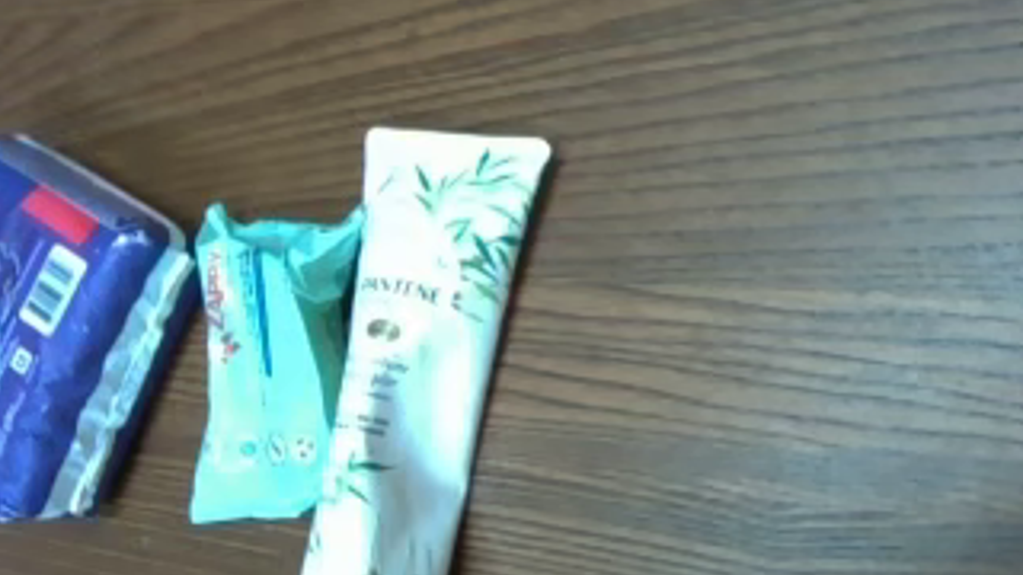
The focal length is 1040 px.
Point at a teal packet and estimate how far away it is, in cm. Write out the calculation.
Location: (273, 263)
Edge pixels: (272, 514), (279, 220)
Span in pixels = sqrt((279 - 272)**2 + (514 - 220)**2) = 294 px
Actual span ~ 11.7 cm
Distance = focal length * actual span / span in pixels = 1040 * 11.7 / 294 = 41.4 cm
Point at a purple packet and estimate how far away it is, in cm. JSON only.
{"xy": [17, 327], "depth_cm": 40.7}
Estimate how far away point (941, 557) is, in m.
0.335
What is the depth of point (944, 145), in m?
0.350
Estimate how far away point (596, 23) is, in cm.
40.1
